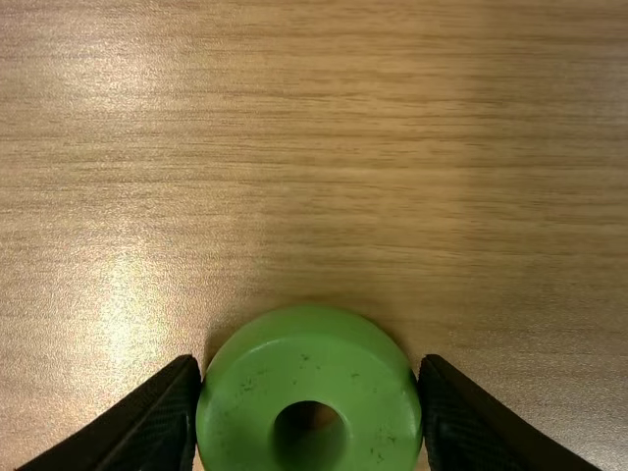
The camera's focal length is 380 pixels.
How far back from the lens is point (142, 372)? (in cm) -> 10.1 cm
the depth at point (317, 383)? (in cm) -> 8.1 cm
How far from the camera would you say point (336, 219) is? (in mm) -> 98 mm
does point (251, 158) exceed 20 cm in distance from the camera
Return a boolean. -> False
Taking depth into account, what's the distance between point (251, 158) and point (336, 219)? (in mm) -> 26 mm
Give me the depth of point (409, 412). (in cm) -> 8.2 cm
